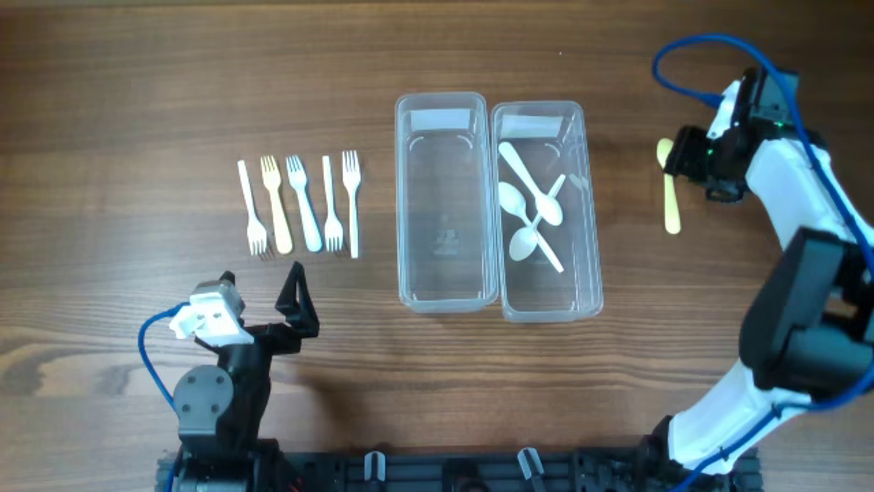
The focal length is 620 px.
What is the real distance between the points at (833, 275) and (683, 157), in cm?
38.3
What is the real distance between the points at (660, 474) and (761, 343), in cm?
25.9
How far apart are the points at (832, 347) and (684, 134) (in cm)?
42.5
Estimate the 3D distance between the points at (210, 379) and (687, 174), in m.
0.638
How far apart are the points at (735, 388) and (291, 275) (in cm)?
47.5
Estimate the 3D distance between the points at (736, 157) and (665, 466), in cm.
34.5
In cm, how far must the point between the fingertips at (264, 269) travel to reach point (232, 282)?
4.9
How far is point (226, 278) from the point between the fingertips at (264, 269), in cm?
4.9
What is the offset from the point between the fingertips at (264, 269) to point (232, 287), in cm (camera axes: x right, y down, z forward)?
-4.3, 2.3, 1.4
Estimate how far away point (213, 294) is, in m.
0.737
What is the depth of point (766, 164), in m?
0.621
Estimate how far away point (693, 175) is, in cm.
83.1
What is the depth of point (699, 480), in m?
0.682
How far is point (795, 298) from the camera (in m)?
0.479
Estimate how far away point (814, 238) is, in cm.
47.5
